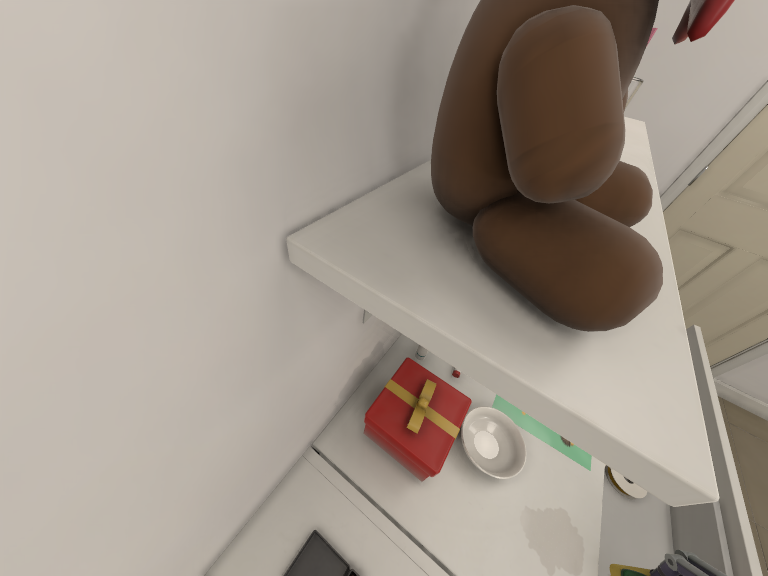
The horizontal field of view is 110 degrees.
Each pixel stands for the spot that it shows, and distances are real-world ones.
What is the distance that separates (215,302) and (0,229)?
86 mm

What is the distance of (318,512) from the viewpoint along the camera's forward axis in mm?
428

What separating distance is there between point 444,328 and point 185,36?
0.517 ft

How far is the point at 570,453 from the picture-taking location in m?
0.536

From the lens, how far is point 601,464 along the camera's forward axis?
530 millimetres

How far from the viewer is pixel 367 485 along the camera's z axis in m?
0.460

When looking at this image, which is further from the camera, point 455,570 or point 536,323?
point 455,570

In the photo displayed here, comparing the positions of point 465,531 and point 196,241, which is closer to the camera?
point 196,241

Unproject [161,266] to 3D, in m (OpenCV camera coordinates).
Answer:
(-0.104, -0.010, 0.127)

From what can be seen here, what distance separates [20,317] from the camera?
0.096 meters

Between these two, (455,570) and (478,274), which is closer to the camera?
(478,274)

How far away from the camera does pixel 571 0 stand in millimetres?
106

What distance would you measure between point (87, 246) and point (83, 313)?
0.030 meters

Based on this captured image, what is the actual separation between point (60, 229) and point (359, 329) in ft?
1.092

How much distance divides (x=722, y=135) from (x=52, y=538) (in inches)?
80.29

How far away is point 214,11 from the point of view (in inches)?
3.87

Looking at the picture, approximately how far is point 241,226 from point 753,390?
2.720 metres

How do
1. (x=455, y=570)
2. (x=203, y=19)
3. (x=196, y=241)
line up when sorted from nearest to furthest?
(x=203, y=19) < (x=196, y=241) < (x=455, y=570)

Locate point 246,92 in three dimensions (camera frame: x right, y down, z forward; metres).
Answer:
(-0.061, -0.087, 0.120)

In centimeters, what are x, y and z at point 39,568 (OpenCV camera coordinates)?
(-19.4, 15.8, 15.2)

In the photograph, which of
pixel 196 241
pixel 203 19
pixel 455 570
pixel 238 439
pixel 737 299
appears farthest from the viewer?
pixel 737 299

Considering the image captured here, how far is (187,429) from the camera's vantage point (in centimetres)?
19.8

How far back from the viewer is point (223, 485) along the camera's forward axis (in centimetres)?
28.9
